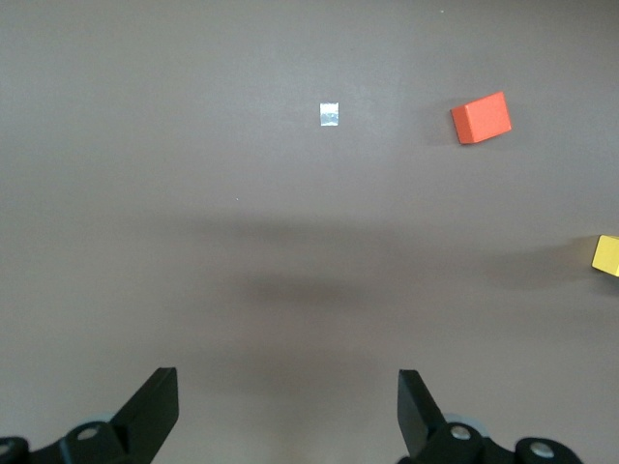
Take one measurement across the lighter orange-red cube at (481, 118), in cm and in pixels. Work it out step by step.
Actual size ≈ 5.1 cm
Opposite edges: (475, 99), (488, 139)
Size in the image = √((488 − 475)² + (139 − 99)²) = 42 px
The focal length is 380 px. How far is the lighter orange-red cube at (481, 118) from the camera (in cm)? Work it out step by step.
Depth = focal length × actual size ÷ size in the image = 380 × 5.1 ÷ 42 = 46.1 cm
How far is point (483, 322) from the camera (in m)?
0.572
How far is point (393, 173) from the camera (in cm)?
52.4
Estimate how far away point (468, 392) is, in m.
0.599
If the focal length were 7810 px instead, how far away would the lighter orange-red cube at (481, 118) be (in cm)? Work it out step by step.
Depth = focal length × actual size ÷ size in the image = 7810 × 5.1 ÷ 42 = 948.4 cm
